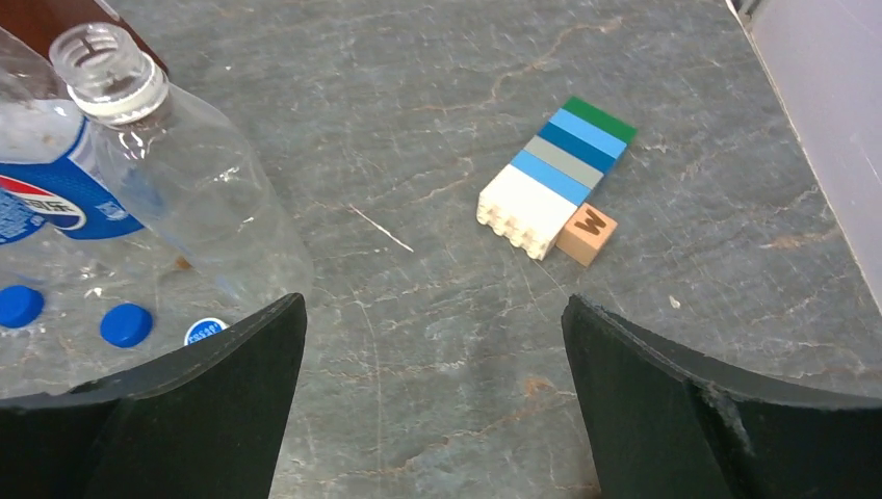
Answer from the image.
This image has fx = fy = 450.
Input: If a robot cleared objects in order of distance from the camera, nearest first, would the bottle at <179, 166> be cleared before the cap at <127, 322>?
Output: yes
Input: If the left arm grips the bottle at <179, 166> across its width and the right arm grips the cap at <127, 322> the same way, which arm's gripper is open wider, left arm or right arm?
Output: left arm
Input: Suppose scene points in front of the lens get negative z values. Which object's z is the maximum of the two, the cap at <127, 322> or the bottle at <179, 166>?
Output: the bottle
Input: Which side of the cap at <127, 322> do I nudge, right or left, so it ends up farther from the middle of the image?
Output: right
Input: If a slot were cut just big enough for the bottle at <179, 166> to pass through lying flat, could the cap at <127, 322> also pass through it?
Output: yes
